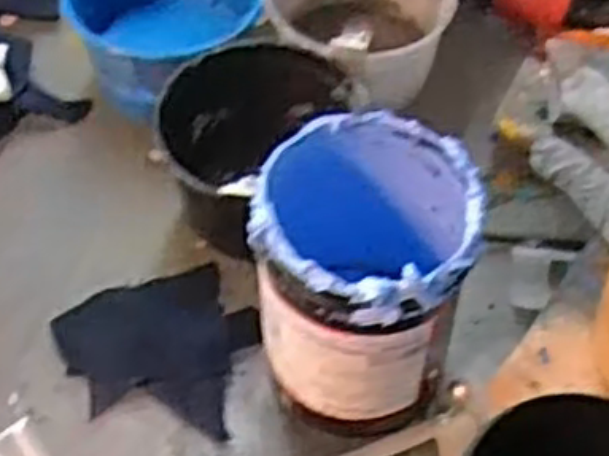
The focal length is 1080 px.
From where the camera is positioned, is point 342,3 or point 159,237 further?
point 342,3

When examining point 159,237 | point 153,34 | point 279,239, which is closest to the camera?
point 279,239

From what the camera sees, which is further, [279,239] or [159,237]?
[159,237]

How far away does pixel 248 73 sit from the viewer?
0.70 meters

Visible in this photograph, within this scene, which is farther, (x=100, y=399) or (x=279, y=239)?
(x=100, y=399)

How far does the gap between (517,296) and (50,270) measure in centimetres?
28.8

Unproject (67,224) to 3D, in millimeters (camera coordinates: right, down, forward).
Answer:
(-148, -2, 687)

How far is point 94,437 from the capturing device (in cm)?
60.9

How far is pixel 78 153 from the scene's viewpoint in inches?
28.29

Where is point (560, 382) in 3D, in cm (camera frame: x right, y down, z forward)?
(14.0, 8.5, 58.4)

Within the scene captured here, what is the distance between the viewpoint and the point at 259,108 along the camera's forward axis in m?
0.70

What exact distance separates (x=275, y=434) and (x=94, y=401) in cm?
10.5

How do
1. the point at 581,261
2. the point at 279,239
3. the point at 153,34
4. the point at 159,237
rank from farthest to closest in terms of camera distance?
the point at 153,34
the point at 159,237
the point at 581,261
the point at 279,239

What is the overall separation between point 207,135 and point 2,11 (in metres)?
0.19

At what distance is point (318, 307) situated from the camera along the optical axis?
50.1 cm

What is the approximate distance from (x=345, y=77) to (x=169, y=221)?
143 millimetres

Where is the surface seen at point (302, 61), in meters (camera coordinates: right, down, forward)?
(-0.001, -0.106, 0.690)

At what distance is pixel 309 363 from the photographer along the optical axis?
545 mm

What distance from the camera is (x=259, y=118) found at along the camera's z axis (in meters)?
0.70

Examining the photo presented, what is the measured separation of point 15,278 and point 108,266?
5.6 centimetres

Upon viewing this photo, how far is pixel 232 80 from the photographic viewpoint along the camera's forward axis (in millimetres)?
696

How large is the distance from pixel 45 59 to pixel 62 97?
0.03 meters

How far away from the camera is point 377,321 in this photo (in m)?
0.49
